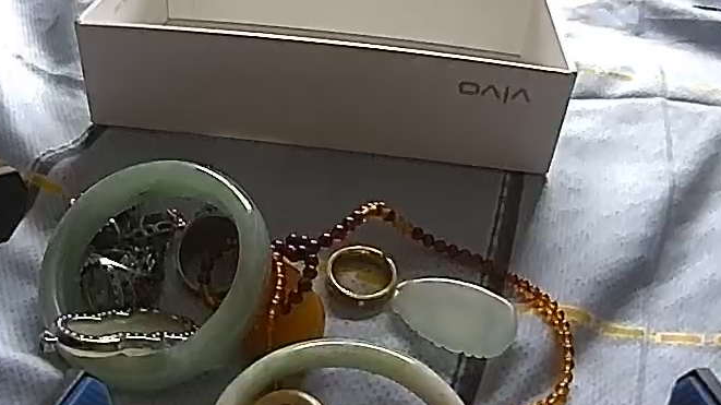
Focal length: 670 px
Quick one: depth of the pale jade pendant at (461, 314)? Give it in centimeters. Somewhere near 19.7 cm.
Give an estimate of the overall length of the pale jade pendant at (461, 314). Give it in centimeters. around 4.0 cm
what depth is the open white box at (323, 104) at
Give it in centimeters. Somewhere near 24.2 cm.
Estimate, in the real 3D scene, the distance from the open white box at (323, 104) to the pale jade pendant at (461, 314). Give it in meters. Straight line: 0.094 m.
